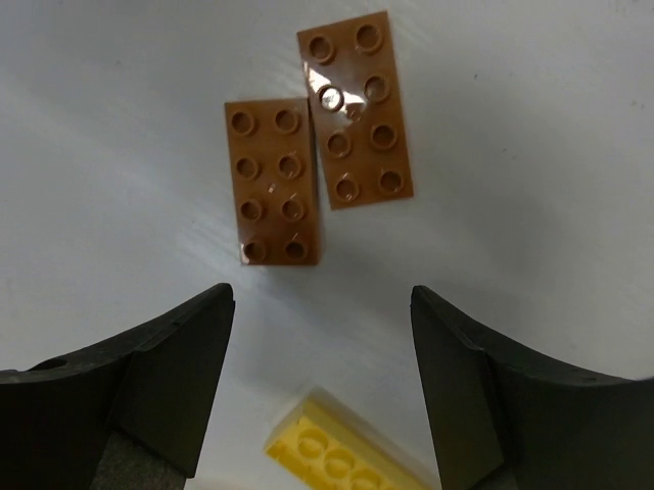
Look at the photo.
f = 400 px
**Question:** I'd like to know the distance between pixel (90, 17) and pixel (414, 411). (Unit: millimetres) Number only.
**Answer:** 209

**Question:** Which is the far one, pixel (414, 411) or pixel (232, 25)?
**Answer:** pixel (414, 411)

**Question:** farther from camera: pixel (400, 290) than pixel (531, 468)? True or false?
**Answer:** True

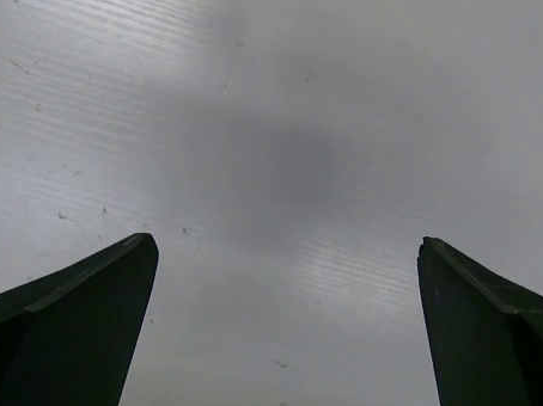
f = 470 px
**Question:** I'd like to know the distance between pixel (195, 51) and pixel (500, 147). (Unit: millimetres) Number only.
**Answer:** 215

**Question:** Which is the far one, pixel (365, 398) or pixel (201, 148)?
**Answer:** pixel (365, 398)

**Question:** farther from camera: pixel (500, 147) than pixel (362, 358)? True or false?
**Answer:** False

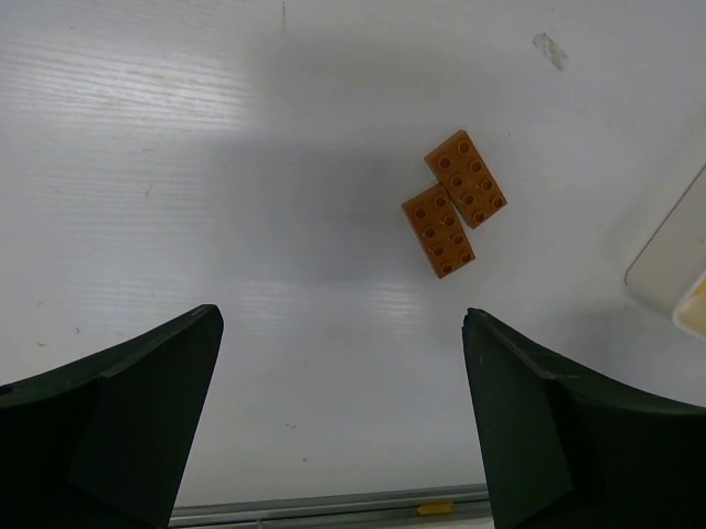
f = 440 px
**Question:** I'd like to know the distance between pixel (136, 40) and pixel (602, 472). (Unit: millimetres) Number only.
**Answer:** 285

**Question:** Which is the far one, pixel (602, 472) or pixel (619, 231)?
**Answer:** pixel (619, 231)

